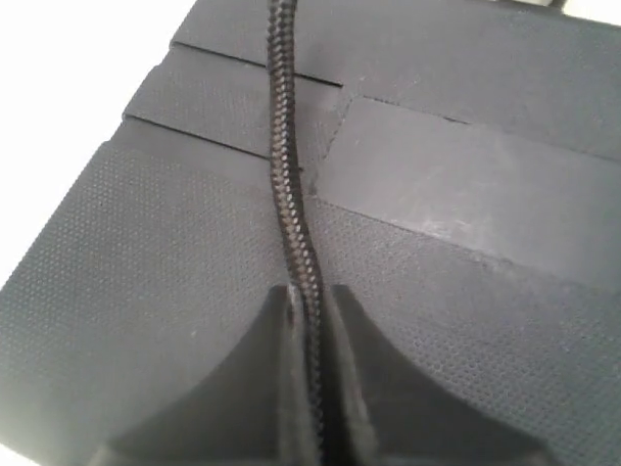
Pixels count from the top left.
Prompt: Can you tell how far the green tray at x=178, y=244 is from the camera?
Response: I'd need a view that shows the green tray, and this one doesn't.

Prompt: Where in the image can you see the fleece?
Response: I can't tell, because I don't see any fleece.

Prompt: Is pixel x=365, y=102 more remote from the camera than pixel x=236, y=329?
Response: Yes.

Prompt: The black case at x=142, y=245 — depth?
Response: Roughly 6.4 inches.

